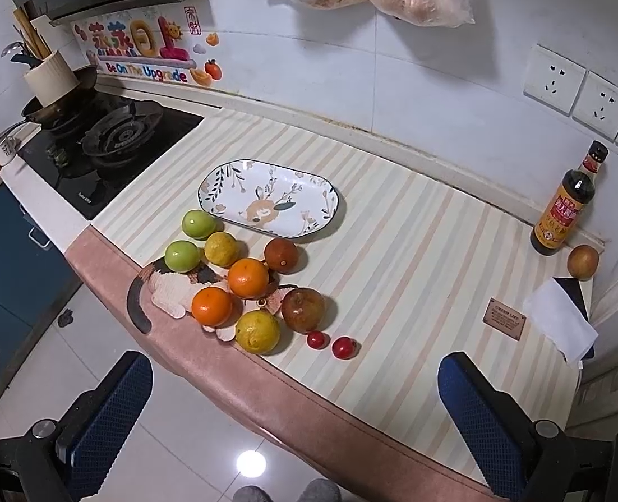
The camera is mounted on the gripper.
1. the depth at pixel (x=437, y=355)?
approximately 0.477 m
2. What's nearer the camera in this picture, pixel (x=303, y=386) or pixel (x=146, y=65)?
pixel (x=303, y=386)
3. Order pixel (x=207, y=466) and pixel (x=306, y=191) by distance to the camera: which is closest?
pixel (x=306, y=191)
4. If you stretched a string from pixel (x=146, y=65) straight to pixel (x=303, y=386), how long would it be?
approximately 1.047 m
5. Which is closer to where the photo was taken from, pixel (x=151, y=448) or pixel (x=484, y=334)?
pixel (x=484, y=334)
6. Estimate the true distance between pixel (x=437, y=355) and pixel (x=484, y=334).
approximately 0.090 m
